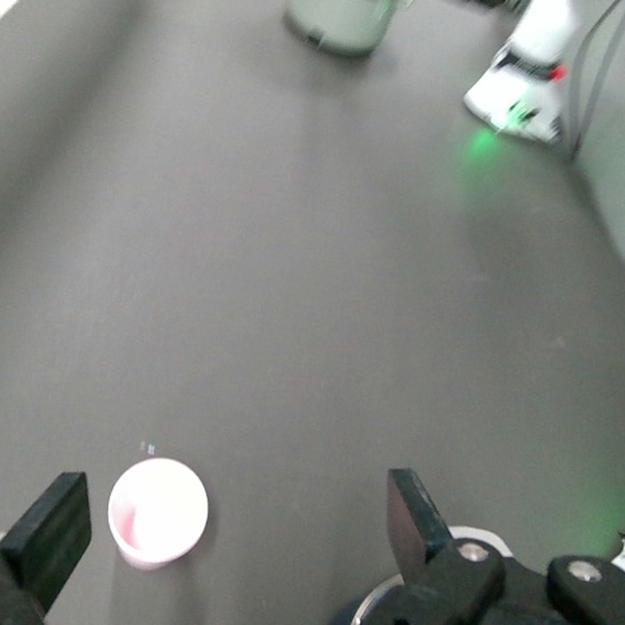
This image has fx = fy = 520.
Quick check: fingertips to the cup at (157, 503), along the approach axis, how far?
Projected onto the approach axis, the distance from the fingertips to the cup at (157, 503) comes to 0.256 metres.
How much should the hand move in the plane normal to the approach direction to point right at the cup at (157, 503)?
The sideways and vertical offset from the gripper's axis to the cup at (157, 503) is 0.087 metres left and 0.122 metres down.
